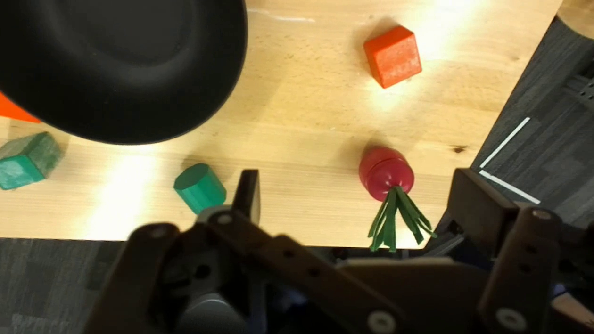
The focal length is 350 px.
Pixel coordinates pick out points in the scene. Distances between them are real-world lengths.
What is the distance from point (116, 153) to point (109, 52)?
9.9cm

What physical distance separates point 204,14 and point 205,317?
1.119m

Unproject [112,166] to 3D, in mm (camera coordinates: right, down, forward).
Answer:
(-179, -1, 339)

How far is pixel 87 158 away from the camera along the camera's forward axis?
0.331m

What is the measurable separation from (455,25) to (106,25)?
0.955ft

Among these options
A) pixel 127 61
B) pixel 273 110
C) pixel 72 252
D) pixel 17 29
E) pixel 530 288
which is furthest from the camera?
pixel 72 252

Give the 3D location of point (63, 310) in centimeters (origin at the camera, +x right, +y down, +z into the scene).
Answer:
(-113.0, 69.8, 168.3)

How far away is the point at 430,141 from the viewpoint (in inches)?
14.92

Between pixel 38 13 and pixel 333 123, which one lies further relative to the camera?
pixel 333 123

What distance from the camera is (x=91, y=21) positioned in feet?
0.864

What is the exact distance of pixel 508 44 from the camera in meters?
0.329

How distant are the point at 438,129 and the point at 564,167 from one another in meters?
1.766

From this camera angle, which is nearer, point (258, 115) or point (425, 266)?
point (425, 266)

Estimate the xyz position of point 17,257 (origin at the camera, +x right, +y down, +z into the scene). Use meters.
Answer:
(-1.168, 0.381, 1.452)

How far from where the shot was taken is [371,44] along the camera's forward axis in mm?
301

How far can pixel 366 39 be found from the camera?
0.306 meters

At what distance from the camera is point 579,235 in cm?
11.2

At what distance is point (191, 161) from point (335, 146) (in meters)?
0.148

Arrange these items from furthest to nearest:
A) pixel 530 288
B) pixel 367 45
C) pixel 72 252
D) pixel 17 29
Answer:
pixel 72 252 → pixel 367 45 → pixel 17 29 → pixel 530 288

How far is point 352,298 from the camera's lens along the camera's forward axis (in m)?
0.071

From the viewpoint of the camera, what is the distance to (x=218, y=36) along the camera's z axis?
0.863 ft

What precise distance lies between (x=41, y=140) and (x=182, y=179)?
4.69 inches

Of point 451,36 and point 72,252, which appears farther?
point 72,252
